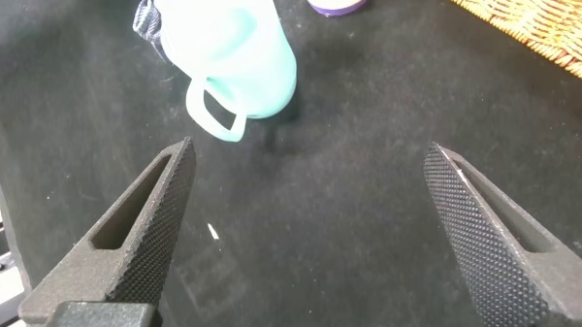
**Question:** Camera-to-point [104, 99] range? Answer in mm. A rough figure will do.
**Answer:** 339

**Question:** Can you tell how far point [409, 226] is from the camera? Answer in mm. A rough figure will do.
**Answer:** 220

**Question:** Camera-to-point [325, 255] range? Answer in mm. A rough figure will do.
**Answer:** 231

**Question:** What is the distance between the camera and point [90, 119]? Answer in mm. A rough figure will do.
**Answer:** 337

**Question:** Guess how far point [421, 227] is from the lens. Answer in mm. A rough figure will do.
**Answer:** 218

